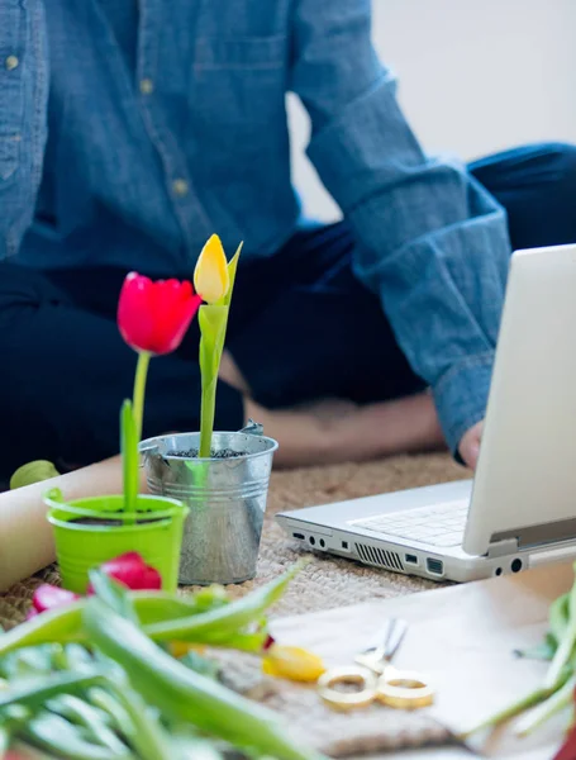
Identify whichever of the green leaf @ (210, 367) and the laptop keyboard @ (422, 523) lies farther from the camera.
The laptop keyboard, I'd say.

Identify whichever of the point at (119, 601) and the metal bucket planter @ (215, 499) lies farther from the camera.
The metal bucket planter @ (215, 499), I'd say.

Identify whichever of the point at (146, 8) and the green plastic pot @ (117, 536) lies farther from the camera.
The point at (146, 8), I'd say.

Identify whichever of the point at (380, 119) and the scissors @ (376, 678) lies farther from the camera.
The point at (380, 119), I'd say.

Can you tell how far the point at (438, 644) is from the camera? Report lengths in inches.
The depth is 43.8in.

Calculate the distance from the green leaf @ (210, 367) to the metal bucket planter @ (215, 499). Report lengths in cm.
They're about 11.3cm apart.

